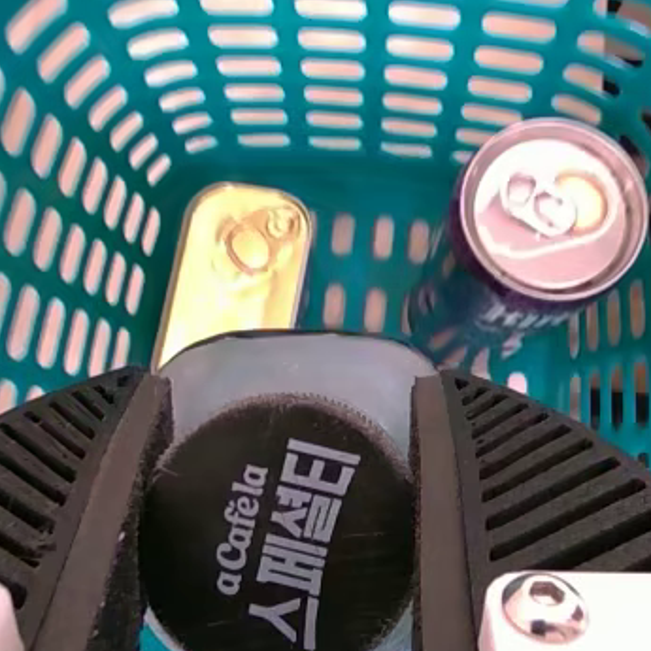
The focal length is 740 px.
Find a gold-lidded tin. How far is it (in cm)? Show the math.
Location: (244, 236)
Edge pixels: (174, 269), (299, 297)
Apparent size = √((299 − 174)² + (297 − 269)²) = 128 px
Actual size ≈ 5.5 cm
Distance from the camera = focal length × actual size / apparent size = 740 × 5.5 / 128 = 31.8 cm
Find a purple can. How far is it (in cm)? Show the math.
Location: (546, 223)
Edge pixels: (448, 215), (611, 286)
Apparent size = √((611 − 448)² + (286 − 215)²) = 178 px
Actual size ≈ 5.0 cm
Distance from the camera = focal length × actual size / apparent size = 740 × 5.0 / 178 = 20.8 cm
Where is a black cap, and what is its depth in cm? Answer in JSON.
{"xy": [278, 512], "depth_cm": 10.2}
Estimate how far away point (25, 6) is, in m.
0.23
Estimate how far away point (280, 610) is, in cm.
10.2
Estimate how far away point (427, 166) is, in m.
0.35
